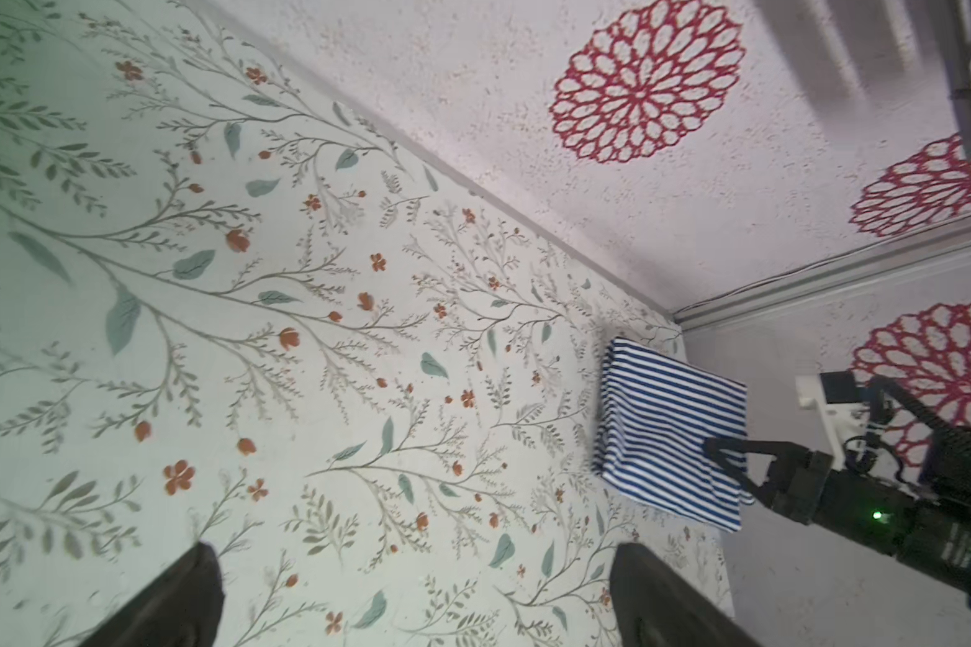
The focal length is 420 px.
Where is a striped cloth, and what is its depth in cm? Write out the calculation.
Location: (670, 404)
Endpoints: (654, 506), (697, 369)
Size in pixels = √((697 - 654)² + (506 - 369)²) = 144 px
True size ≈ 18.1 cm
Depth = focal length × true size / size in pixels = 420 × 18.1 / 144 = 52.8 cm
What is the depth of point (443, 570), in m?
0.319
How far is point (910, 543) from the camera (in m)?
0.348
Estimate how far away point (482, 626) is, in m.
0.324
